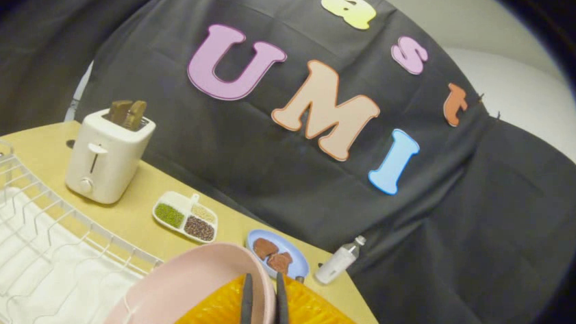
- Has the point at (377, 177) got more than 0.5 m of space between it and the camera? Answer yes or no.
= yes
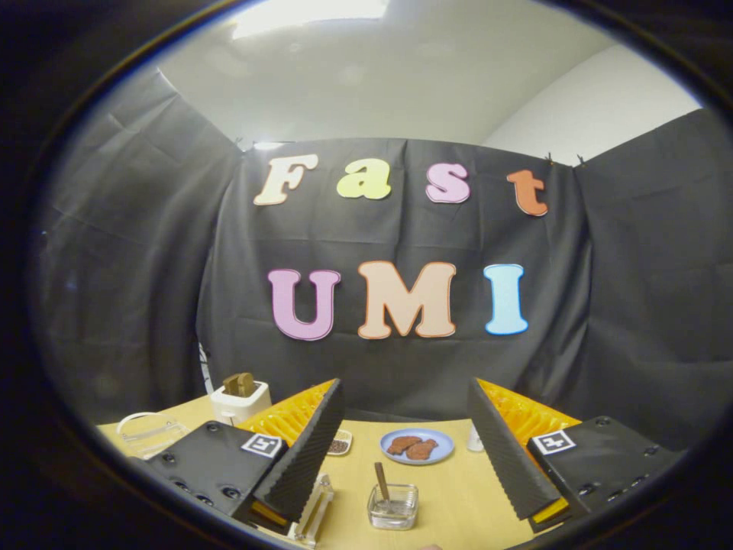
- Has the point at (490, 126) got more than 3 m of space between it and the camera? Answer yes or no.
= no
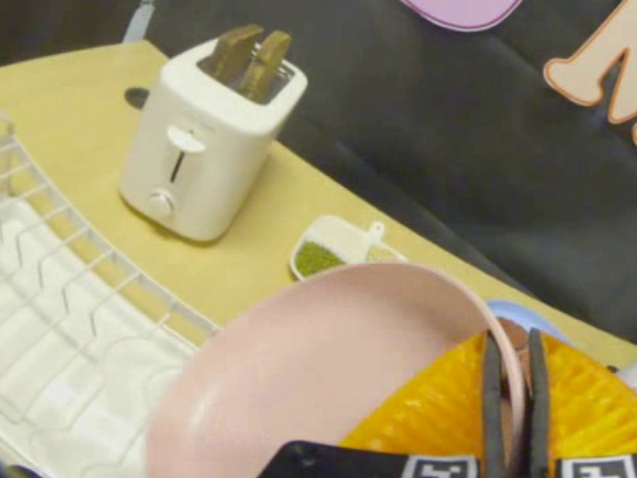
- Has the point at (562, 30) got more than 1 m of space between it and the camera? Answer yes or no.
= no
